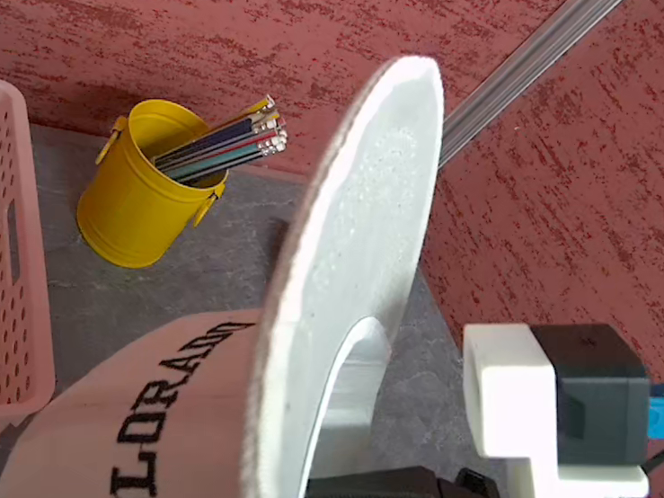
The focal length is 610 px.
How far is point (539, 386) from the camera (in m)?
0.169
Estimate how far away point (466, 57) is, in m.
0.770
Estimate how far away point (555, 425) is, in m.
0.171
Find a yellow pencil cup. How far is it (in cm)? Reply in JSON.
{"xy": [136, 208], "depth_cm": 50.5}
